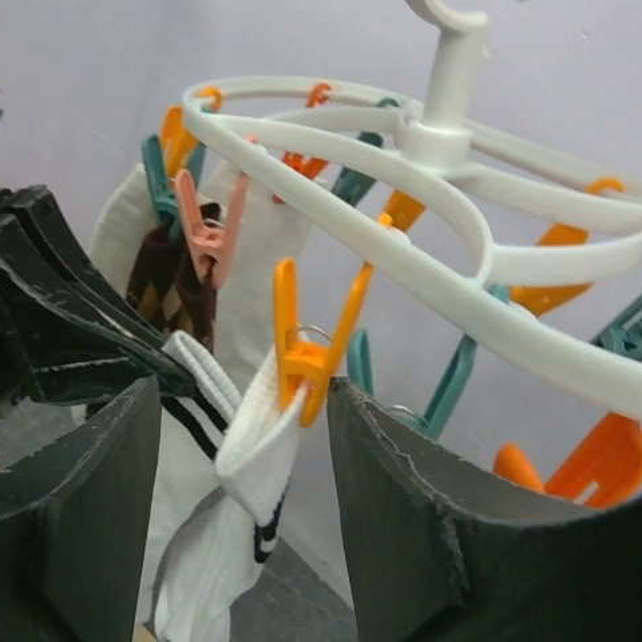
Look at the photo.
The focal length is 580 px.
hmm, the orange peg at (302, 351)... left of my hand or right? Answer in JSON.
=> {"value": "right"}
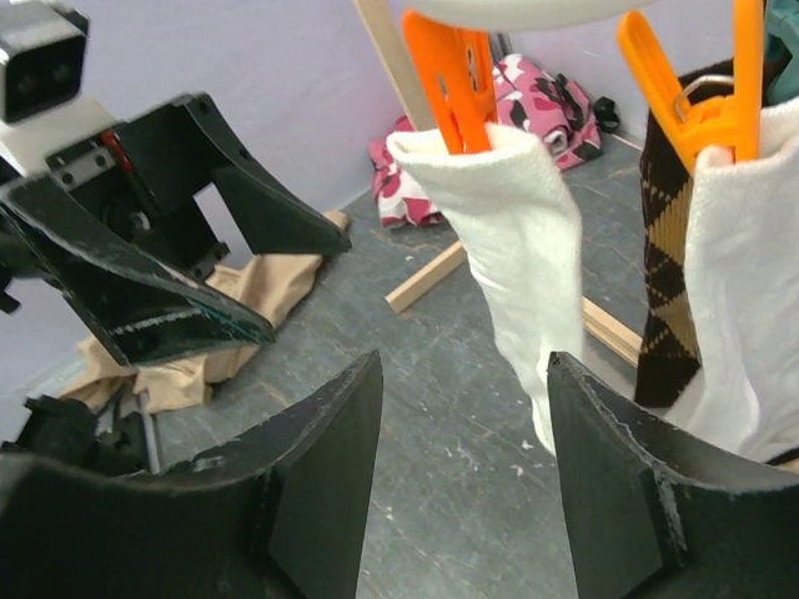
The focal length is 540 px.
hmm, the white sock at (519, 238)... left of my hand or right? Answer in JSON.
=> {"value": "right"}
